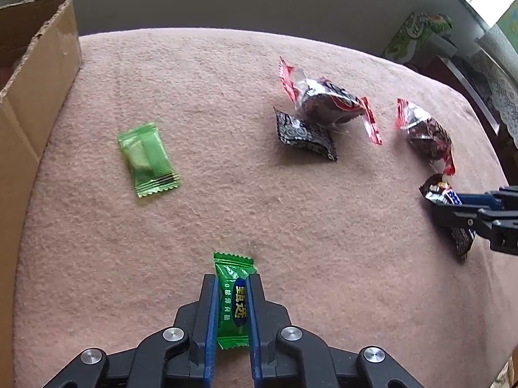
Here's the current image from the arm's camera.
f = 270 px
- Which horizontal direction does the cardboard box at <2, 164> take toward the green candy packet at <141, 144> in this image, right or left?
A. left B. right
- B.
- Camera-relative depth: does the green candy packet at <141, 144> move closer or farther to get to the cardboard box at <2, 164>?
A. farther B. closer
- B.
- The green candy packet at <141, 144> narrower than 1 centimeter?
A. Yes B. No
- B.
